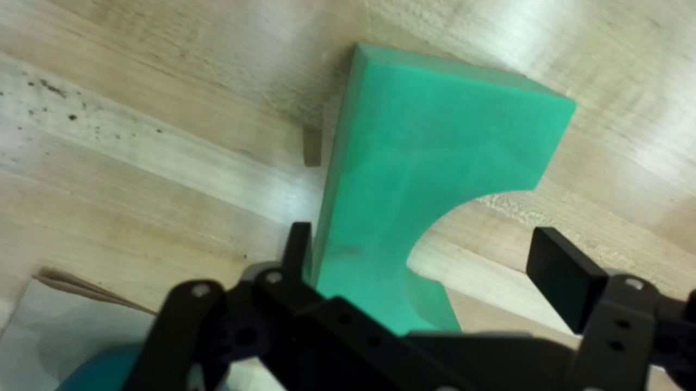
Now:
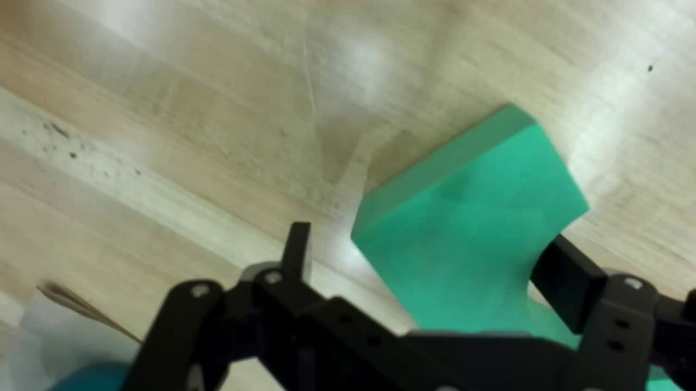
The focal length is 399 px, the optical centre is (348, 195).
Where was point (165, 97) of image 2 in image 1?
[194, 41]
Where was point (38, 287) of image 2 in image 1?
[33, 276]
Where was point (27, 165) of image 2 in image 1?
[7, 133]
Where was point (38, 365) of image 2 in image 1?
[37, 363]
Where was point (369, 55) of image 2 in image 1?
out of view
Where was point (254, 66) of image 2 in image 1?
out of view
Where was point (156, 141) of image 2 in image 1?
[182, 93]
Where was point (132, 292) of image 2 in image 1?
[152, 266]
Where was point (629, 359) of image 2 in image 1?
on the gripper
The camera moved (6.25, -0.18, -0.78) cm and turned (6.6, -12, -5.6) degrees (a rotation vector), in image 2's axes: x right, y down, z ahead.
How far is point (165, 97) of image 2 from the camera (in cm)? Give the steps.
Same point in image 1: (194, 41)
Lens distortion: small
Without the rotation = (194, 41) rotated by (-6.6, 12, 5.6) degrees = (300, 89)
Disparity in x = 300 - 165 = 135 px
Pixels from centre = 300 - 348 = -48 px
Depth = (focal length * move right - pixels from centre * move ahead) / disparity = (399 * 6.25 - (-48) * (-0.78)) / 135 = (2493.75 - 37.44) / 135 = 2456.31 / 135 = 18.2 cm
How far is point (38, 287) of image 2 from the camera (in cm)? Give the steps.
Same point in image 1: (33, 276)
Lens distortion: small
Without the rotation = (33, 276) rotated by (-6.6, 12, 5.6) degrees = (138, 287)
Disparity in x = 138 - 38 = 100 px
Pixels from centre = 138 - 348 = -210 px
Depth = (focal length * move right - pixels from centre * move ahead) / disparity = (399 * 6.25 - (-210) * (-0.78)) / 100 = (2493.75 - 163.8) / 100 = 2329.95 / 100 = 23.3 cm
